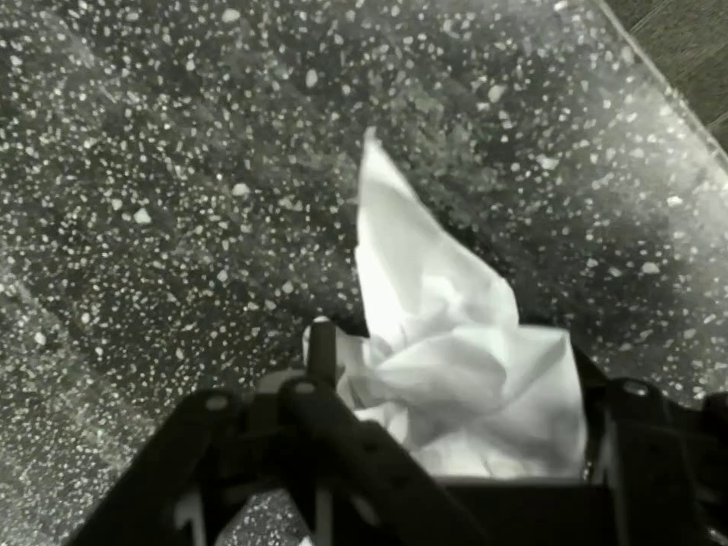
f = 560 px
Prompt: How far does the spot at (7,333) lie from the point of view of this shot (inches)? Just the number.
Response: 8.4

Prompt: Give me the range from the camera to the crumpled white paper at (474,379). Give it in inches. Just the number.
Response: 5.9

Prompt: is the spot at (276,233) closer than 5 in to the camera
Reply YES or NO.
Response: NO.

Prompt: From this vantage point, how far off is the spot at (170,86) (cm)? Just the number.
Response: 16.1

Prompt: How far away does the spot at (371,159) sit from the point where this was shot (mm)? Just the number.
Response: 157

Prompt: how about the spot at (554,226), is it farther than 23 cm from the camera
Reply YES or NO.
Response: NO.

